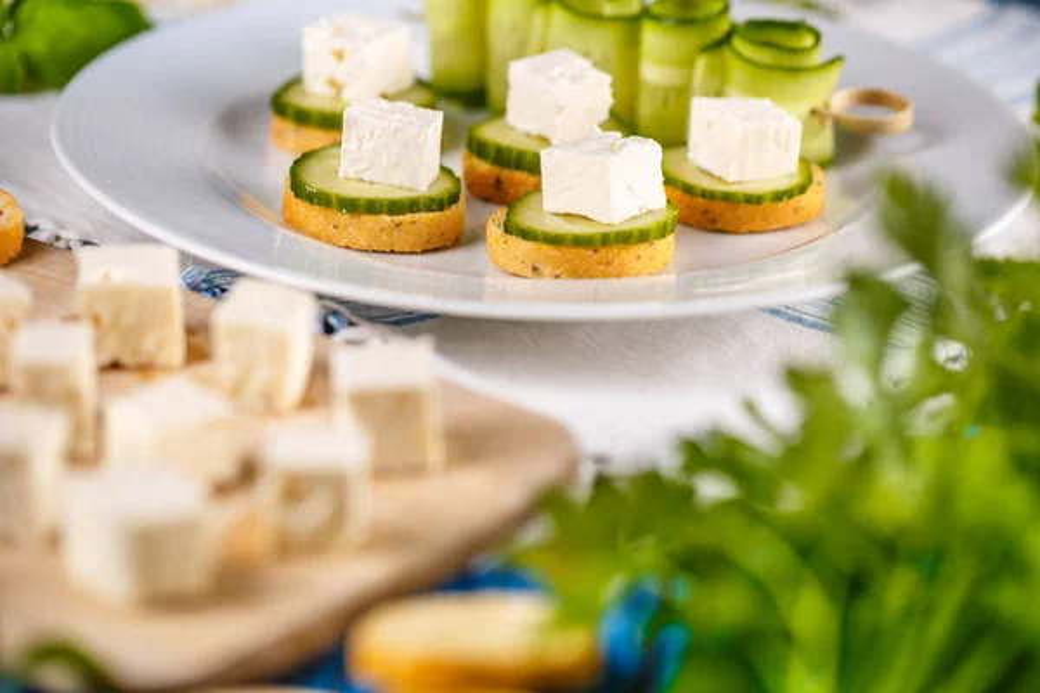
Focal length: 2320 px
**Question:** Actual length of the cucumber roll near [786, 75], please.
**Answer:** Around 40 mm

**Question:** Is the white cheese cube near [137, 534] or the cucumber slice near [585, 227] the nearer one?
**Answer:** The white cheese cube

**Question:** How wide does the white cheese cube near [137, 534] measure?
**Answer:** Around 22 mm

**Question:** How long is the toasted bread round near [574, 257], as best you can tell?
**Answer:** Around 40 mm

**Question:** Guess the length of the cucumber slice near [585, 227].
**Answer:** Around 37 mm

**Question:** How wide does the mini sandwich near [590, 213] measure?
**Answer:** Around 41 mm

